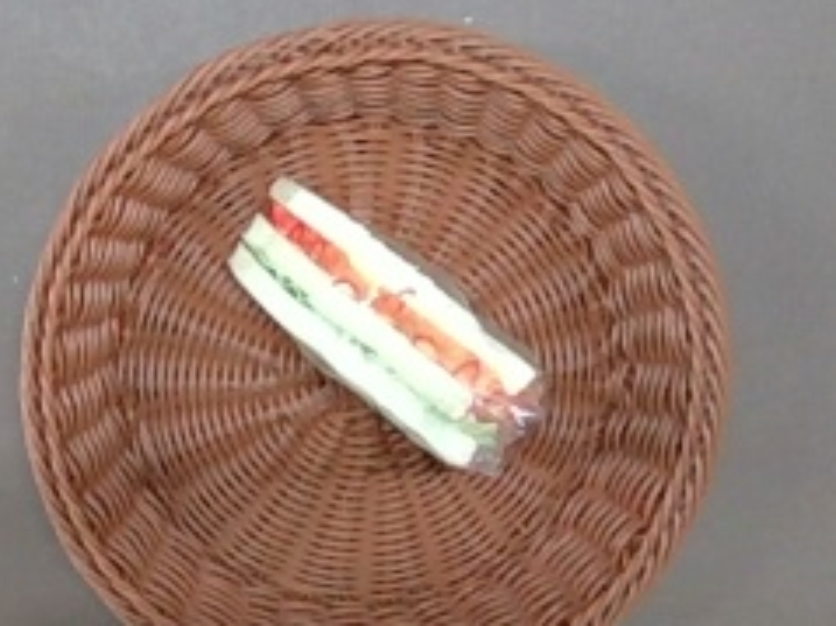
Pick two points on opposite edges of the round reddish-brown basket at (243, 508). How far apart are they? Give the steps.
Actual span ≈ 29.1 cm
Edges: (26, 368), (725, 368)
Apparent span = 725 - 26 = 699 px
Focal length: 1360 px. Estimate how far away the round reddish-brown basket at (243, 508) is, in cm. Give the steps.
Depth = focal length × actual span / apparent span = 1360 × 29.1 / 699 = 56.6 cm
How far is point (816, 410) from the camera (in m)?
0.62
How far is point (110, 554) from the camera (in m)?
0.59
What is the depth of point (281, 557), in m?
0.63
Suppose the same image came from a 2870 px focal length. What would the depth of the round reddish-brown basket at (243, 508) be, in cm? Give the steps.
Depth = focal length × actual span / apparent span = 2870 × 29.1 / 699 = 119.5 cm
